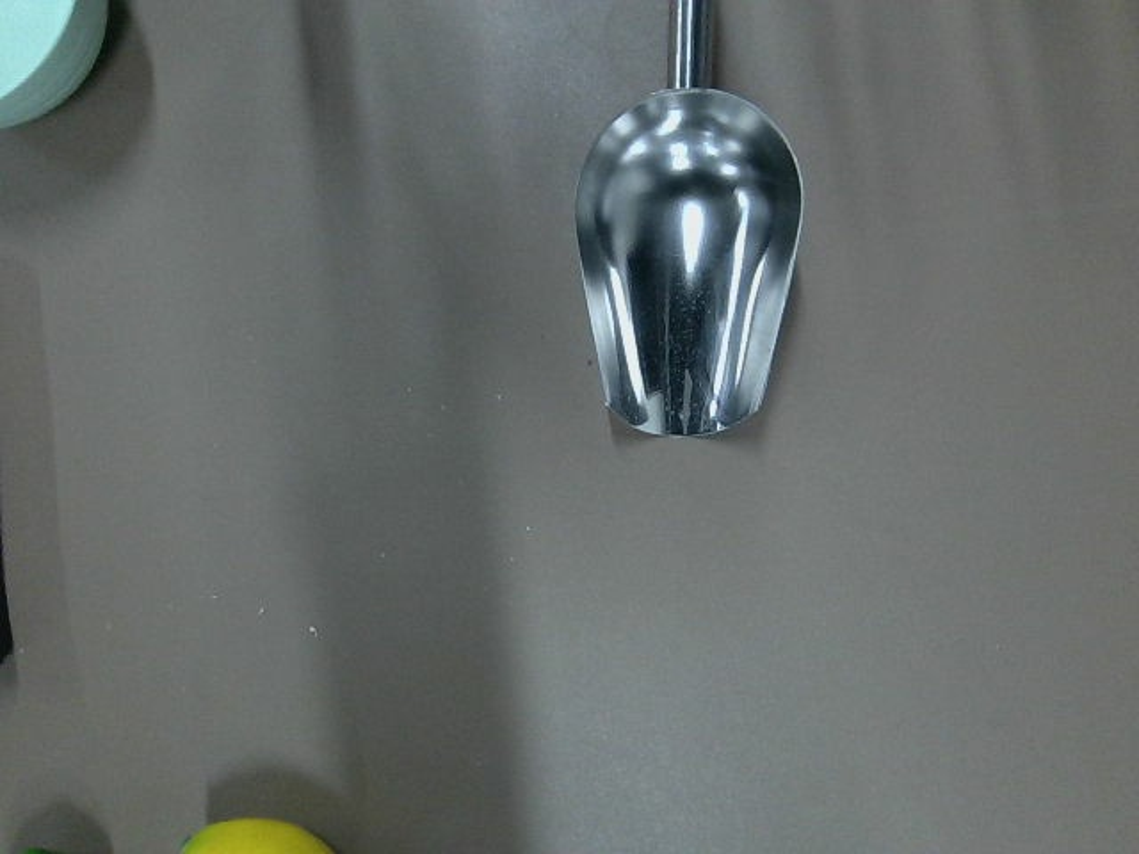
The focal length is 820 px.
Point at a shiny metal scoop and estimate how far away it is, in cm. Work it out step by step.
Location: (691, 287)
Edges: (575, 217), (801, 217)
Size in the image = 801 - 575 = 226 px
Actual size ~ 9.6 cm
Depth = focal length * actual size / size in the image = 820 * 9.6 / 226 = 34.8 cm
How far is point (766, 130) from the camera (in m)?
0.34
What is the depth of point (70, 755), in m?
0.40
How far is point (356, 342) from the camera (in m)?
0.40
